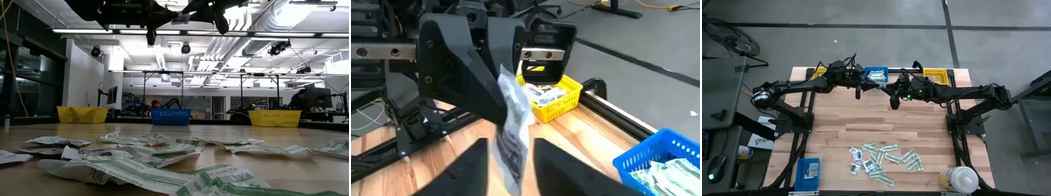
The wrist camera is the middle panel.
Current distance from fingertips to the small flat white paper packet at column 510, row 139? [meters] approximately 0.008 m
